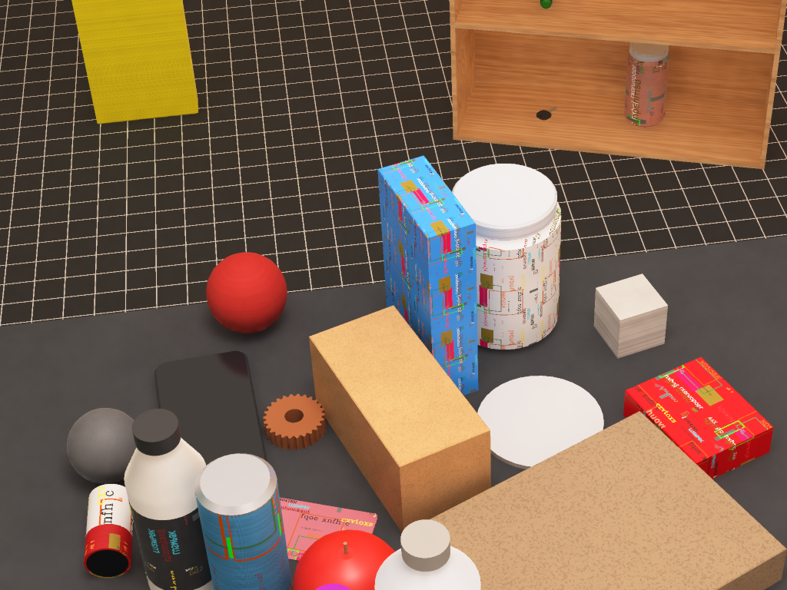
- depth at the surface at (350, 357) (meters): 1.18
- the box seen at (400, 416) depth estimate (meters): 1.13
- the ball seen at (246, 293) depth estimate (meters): 1.27
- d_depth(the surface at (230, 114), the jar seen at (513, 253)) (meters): 1.74
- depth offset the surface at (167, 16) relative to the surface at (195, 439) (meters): 1.59
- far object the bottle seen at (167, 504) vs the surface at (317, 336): surface at (317, 336)
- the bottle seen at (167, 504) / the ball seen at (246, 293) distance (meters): 0.27
